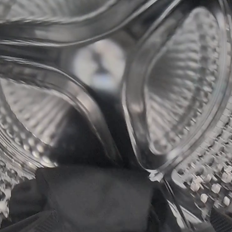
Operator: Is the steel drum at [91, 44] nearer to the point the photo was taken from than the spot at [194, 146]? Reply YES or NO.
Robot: YES
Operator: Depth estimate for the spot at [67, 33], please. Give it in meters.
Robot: 0.217 m
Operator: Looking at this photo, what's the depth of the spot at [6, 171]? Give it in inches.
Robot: 10.1 in
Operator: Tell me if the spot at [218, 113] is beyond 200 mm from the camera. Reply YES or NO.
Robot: YES
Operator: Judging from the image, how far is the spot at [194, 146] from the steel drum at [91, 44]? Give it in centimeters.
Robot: 26.8 cm
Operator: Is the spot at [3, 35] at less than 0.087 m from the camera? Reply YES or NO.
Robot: NO
